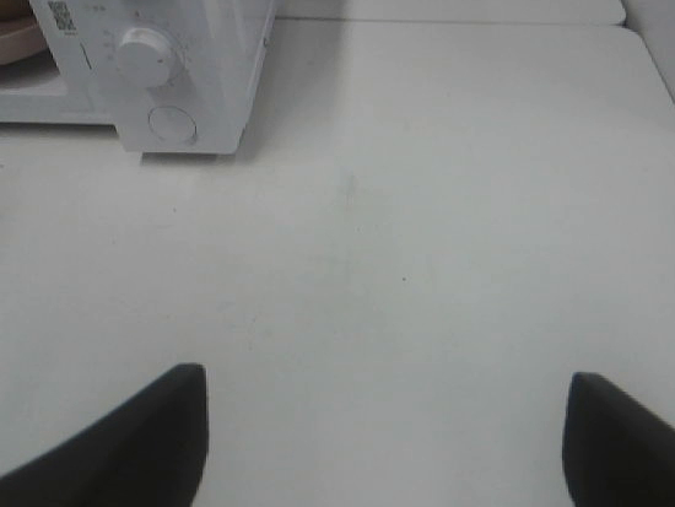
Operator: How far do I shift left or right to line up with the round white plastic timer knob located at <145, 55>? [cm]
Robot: left 16.0
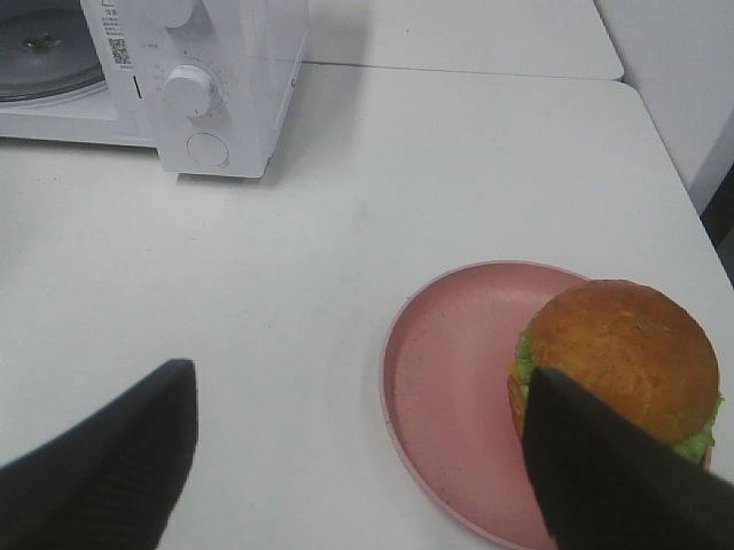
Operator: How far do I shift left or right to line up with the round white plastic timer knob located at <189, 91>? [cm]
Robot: left 12.9
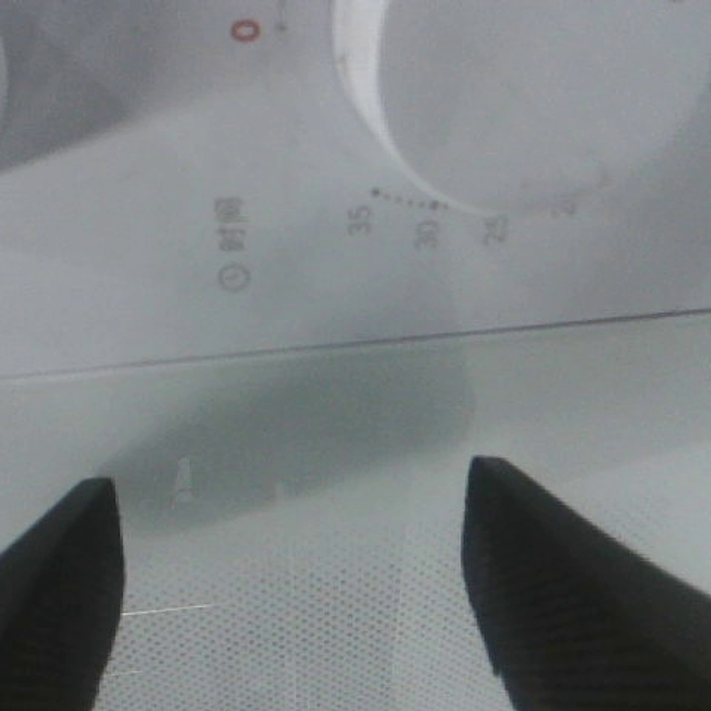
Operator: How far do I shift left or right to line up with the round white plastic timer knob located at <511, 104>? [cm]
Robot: right 2.3
